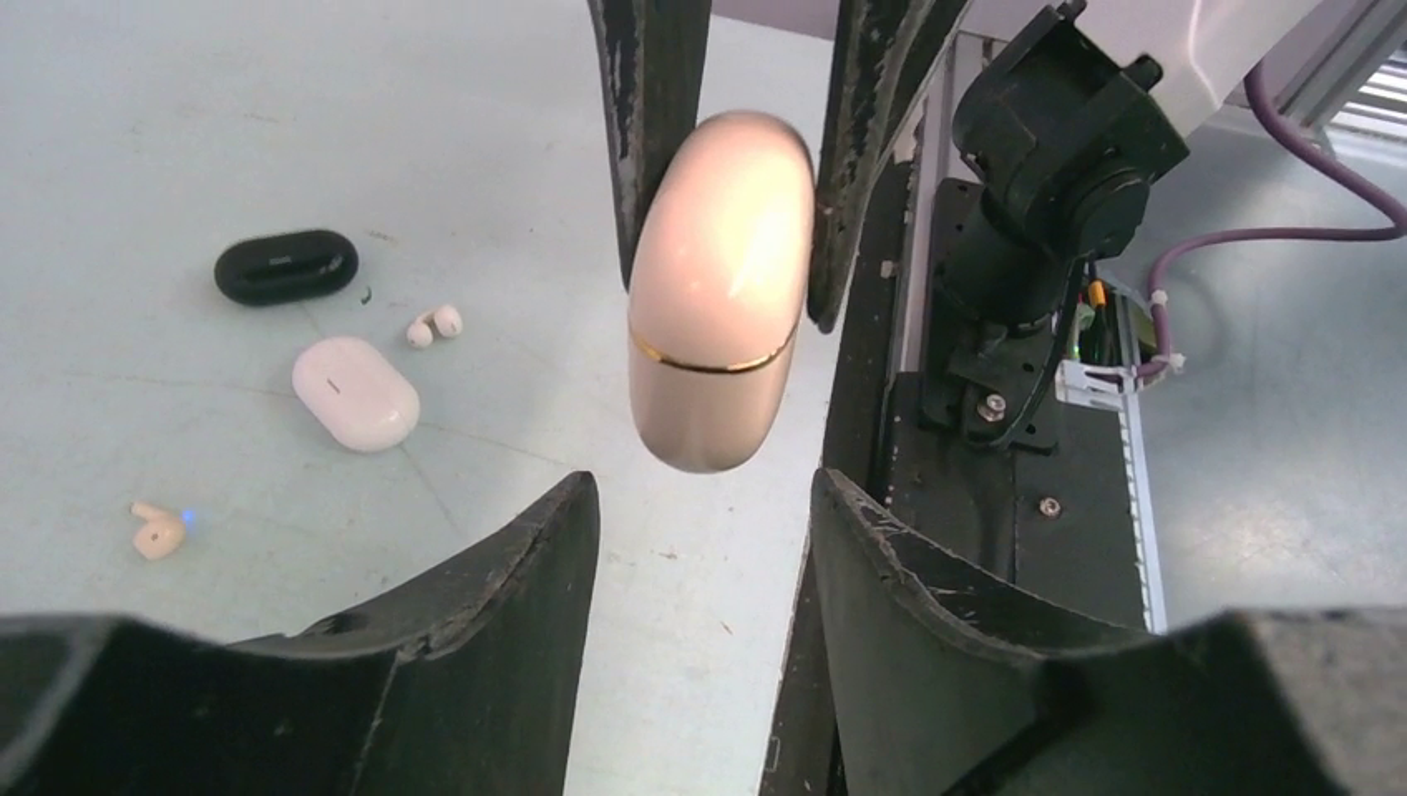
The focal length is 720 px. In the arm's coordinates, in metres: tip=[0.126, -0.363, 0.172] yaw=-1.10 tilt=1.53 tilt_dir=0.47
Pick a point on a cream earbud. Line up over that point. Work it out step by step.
Cream earbud: at (442, 319)
Spot straight below the gripper: (696, 484)
Gap right in the picture ~ -0.121 m
Gap up in the picture ~ 0.174 m
Picture right, in the arm's axes = (cos(yaw), sin(yaw)) = (cos(-1.10), sin(-1.10)) = (0.454, -0.891)
Picture up, in the arm's axes = (-sin(yaw), cos(yaw)) = (0.891, 0.454)
Move = gap right * picture right + gap up * picture up = -0.121 * (0.454, -0.891) + 0.174 * (0.891, 0.454) = (0.100, 0.187) m
Target = tip + move = (0.126, -0.363) + (0.100, 0.187) = (0.226, -0.176) m
Length of the move = sqrt(0.100**2 + 0.187**2) = 0.212 m
Lined up already (within 0.02 m)? 0.212 >= 0.02, so no
